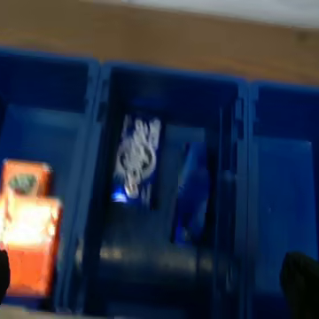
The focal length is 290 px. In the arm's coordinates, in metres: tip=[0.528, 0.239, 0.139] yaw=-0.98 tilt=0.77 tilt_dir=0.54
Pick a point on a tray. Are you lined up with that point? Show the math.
Tray: at (247, 133)
Where the gripper would land, going straight down: (139, 246)
Error right in the image ~ 0.065 m
Error up in the image ~ 0.072 m
Image right, in the arm's axes = (cos(yaw), sin(yaw)) = (cos(-0.98), sin(-0.98)) = (0.557, -0.830)
Image up, in the arm's axes = (-sin(yaw), cos(yaw)) = (0.830, 0.557)
Move = error right * image right + error up * image up = 0.065 * (0.557, -0.830) + 0.072 * (0.830, 0.557) = (0.096, -0.014) m
Target = tip + move = (0.528, 0.239) + (0.096, -0.014) = (0.624, 0.225) m
Length of the move = sqrt(0.096**2 + (-0.014)**2) = 0.097 m
Lined up (within 0.02 m)? 0.097 >= 0.02, so no
